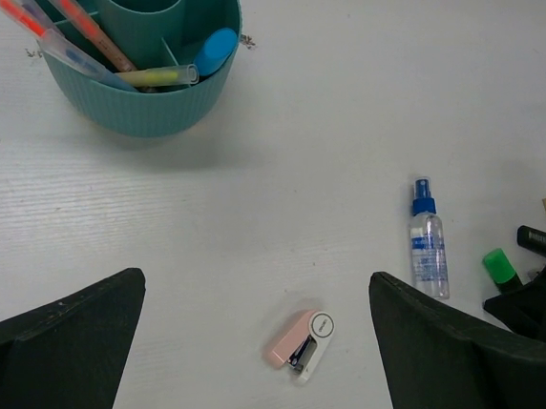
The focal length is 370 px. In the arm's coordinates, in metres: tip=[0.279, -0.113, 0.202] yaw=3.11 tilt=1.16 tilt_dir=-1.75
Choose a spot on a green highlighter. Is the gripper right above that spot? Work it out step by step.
Green highlighter: at (499, 269)
Spot straight below the gripper: (193, 305)
Error right in the picture ≈ 0.329 m
Error up in the picture ≈ 0.045 m
Picture right, in the arm's axes = (cos(yaw), sin(yaw)) = (cos(3.11), sin(3.11)) = (-1.000, 0.032)
Picture up, in the arm's axes = (-sin(yaw), cos(yaw)) = (-0.032, -1.000)
Move = error right × picture right + error up × picture up = 0.329 × (-1.000, 0.032) + 0.045 × (-0.032, -1.000) = (-0.330, -0.034) m
New position = tip + move = (0.279, -0.113) + (-0.330, -0.034) = (-0.051, -0.147) m
Distance to move = √((-0.330)² + (-0.034)²) = 0.332 m
Lined up (within 0.02 m)? 0.332 ≥ 0.02, so no
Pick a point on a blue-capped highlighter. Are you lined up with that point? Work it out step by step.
Blue-capped highlighter: at (220, 45)
Spot straight below the gripper: (193, 305)
Error right in the picture ≈ -0.010 m (measured parallel to the ground, though from here the point appears right of the landing spot)
Error up in the picture ≈ 0.153 m
Picture right, in the arm's axes = (cos(yaw), sin(yaw)) = (cos(3.11), sin(3.11)) = (-1.000, 0.032)
Picture up, in the arm's axes = (-sin(yaw), cos(yaw)) = (-0.032, -1.000)
Move = error right × picture right + error up × picture up = -0.010 × (-1.000, 0.032) + 0.153 × (-0.032, -1.000) = (0.005, -0.153) m
New position = tip + move = (0.279, -0.113) + (0.005, -0.153) = (0.284, -0.266) m
Distance to move = √(0.005² + (-0.153)²) = 0.153 m
Lined up (within 0.02 m)? 0.153 ≥ 0.02, so no
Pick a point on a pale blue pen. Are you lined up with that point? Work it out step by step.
Pale blue pen: at (54, 45)
Spot straight below the gripper: (193, 305)
Error right in the picture ≈ -0.105 m
Error up in the picture ≈ 0.143 m
Picture right, in the arm's axes = (cos(yaw), sin(yaw)) = (cos(3.11), sin(3.11)) = (-1.000, 0.032)
Picture up, in the arm's axes = (-sin(yaw), cos(yaw)) = (-0.032, -1.000)
Move = error right × picture right + error up × picture up = -0.105 × (-1.000, 0.032) + 0.143 × (-0.032, -1.000) = (0.100, -0.146) m
New position = tip + move = (0.279, -0.113) + (0.100, -0.146) = (0.379, -0.259) m
Distance to move = √(0.100² + (-0.146)²) = 0.177 m
Lined up (within 0.02 m)? 0.177 ≥ 0.02, so no
